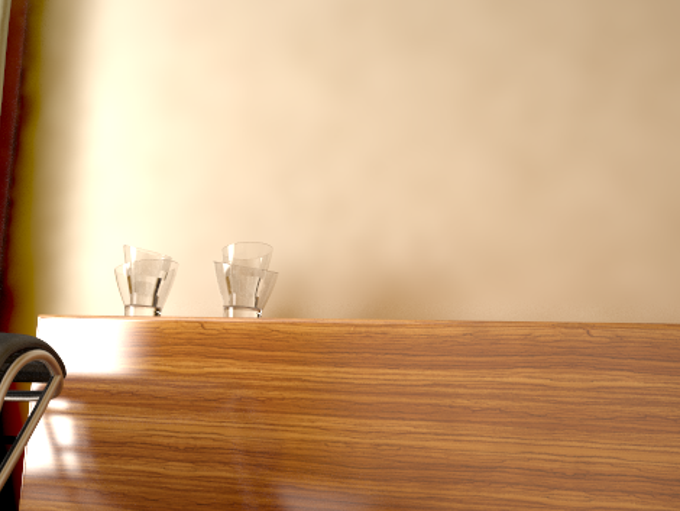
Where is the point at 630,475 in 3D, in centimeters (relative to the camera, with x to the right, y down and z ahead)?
(53, 41, 243)

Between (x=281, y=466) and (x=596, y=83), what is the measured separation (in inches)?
46.0

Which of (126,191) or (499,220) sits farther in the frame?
(126,191)

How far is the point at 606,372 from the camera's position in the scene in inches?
97.8

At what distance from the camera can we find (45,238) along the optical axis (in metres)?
3.54

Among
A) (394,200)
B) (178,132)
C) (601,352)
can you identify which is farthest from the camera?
(178,132)

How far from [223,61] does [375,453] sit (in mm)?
1293

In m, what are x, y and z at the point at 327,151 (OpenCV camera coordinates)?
(-0.03, -0.27, 3.27)

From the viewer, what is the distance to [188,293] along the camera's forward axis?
11.0ft

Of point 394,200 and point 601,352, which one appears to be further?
point 394,200

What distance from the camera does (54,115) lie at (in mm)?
3611

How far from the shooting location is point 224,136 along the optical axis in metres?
3.39

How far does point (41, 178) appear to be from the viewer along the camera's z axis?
11.8 feet

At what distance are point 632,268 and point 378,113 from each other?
2.43ft

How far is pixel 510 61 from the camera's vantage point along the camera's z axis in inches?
124

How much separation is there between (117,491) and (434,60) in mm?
1306

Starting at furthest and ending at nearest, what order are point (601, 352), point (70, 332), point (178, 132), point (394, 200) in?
1. point (178, 132)
2. point (394, 200)
3. point (70, 332)
4. point (601, 352)

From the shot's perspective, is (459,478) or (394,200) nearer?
(459,478)

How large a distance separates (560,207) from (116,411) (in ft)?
3.70

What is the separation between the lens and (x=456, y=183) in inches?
123

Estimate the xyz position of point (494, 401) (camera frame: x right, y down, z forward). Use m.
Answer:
(0.30, 0.29, 2.55)

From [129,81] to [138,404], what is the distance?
1.08 metres

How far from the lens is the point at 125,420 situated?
9.33 ft
